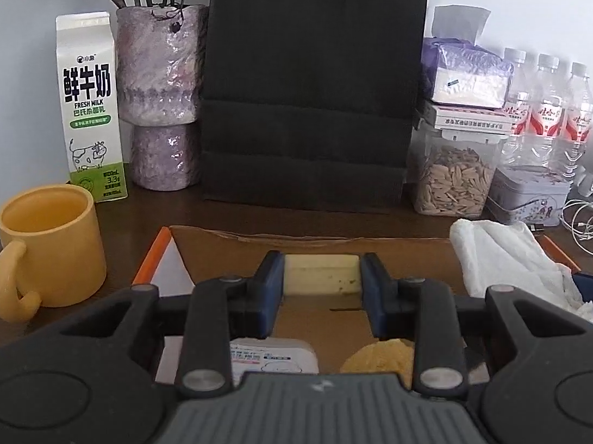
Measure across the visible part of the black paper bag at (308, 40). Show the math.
Physical size ~ 24.5 cm
Edges: (207, 30), (420, 52)
Size in the image = sqrt((420 - 207)**2 + (52 - 30)**2) = 214 px
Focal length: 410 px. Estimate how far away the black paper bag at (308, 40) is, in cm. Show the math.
Depth = focal length * physical size / size in the image = 410 * 24.5 / 214 = 46.9 cm
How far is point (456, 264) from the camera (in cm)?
32.5
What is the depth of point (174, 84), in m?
0.45
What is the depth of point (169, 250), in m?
0.28
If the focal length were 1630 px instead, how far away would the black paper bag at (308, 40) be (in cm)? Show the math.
Depth = focal length * physical size / size in the image = 1630 * 24.5 / 214 = 186.6 cm
